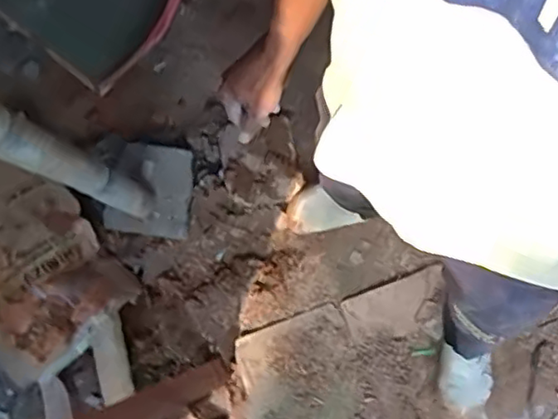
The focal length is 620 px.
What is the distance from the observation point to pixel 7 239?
128.4cm

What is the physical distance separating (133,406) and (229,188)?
19.50 inches

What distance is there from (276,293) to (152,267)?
27.6cm

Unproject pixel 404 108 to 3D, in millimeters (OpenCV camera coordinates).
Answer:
(104, -83, 503)

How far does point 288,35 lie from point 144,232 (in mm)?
782

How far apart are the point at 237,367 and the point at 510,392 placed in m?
0.628

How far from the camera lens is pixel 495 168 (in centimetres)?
51.6

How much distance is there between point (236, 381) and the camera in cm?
137.4

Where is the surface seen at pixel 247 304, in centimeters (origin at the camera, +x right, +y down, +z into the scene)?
(-6.8, 21.5, 137.9)

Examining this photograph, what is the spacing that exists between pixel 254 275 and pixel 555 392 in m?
0.745

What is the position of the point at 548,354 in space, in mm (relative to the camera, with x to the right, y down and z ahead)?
(630, 339, 1389)

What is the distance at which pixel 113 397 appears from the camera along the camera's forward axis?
1.327 metres

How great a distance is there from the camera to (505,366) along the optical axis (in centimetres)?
136.4

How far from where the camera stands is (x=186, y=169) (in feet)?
4.482

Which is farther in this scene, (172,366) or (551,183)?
(172,366)

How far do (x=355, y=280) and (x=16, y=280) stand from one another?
0.727m

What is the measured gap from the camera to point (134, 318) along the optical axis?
136.1cm

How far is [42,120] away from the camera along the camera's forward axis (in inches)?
56.94

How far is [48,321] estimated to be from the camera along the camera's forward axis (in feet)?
4.245
